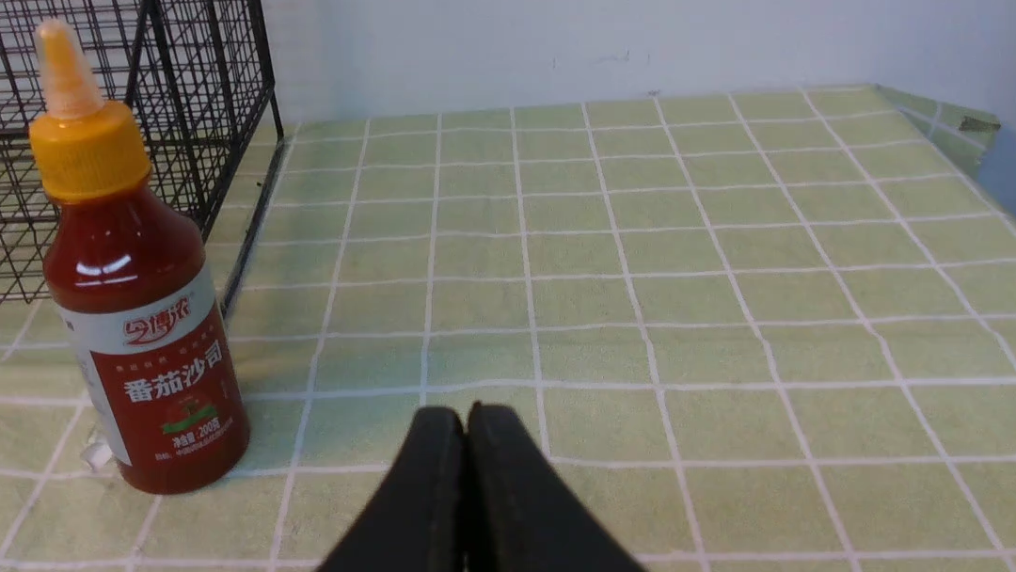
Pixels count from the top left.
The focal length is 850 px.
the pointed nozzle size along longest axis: 1 inch
